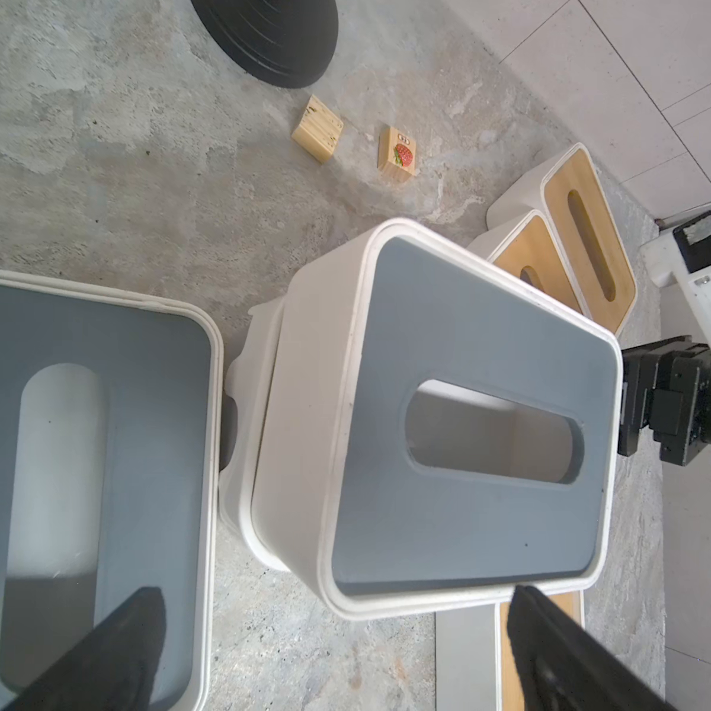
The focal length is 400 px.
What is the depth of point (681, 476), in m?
0.631
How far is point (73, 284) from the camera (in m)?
0.161
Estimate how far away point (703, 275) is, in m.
0.283
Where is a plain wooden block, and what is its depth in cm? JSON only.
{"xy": [319, 129], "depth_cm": 28.4}
